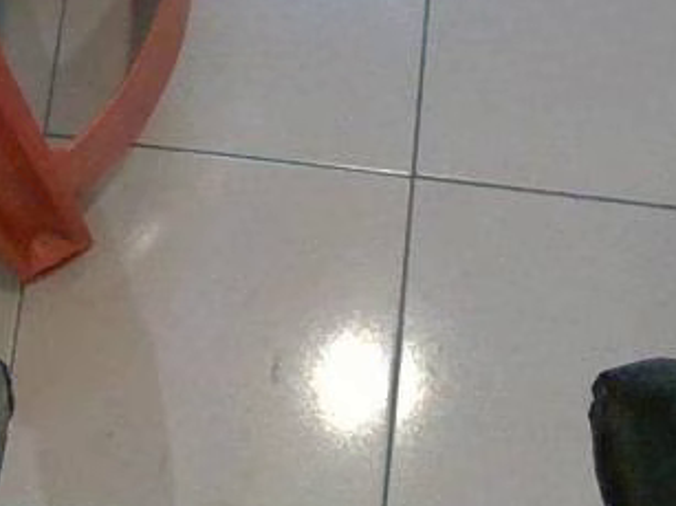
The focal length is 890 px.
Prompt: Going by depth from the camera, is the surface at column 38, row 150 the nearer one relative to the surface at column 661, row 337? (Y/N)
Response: Y

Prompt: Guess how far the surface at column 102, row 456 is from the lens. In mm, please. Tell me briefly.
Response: 627 mm.

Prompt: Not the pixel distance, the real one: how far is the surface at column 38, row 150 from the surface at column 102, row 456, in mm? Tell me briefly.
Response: My estimate is 231 mm.

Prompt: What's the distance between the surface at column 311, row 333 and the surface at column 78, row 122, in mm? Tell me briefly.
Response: Roughly 236 mm.

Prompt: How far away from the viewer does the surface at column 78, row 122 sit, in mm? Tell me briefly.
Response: Roughly 663 mm.

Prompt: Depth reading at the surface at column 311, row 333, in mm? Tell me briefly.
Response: About 669 mm.

